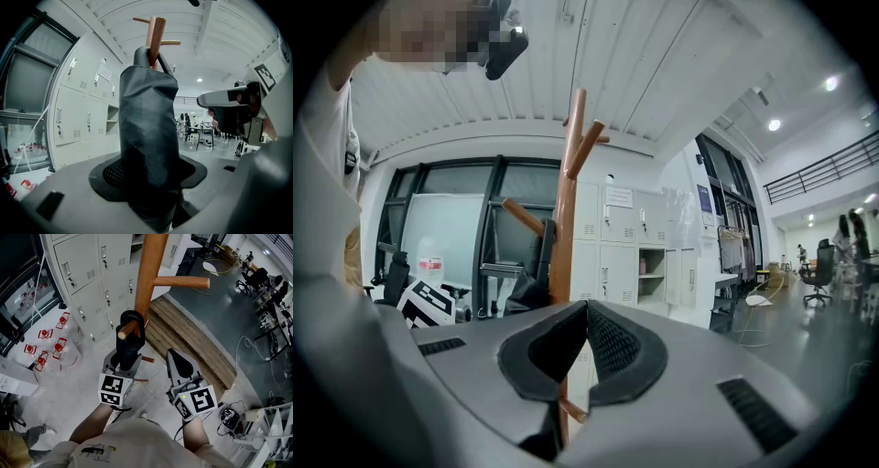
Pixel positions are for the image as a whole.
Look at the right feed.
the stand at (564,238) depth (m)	0.202
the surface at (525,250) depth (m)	1.627
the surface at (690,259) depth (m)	0.808
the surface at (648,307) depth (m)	0.910
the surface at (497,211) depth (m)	1.555
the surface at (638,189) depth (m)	1.055
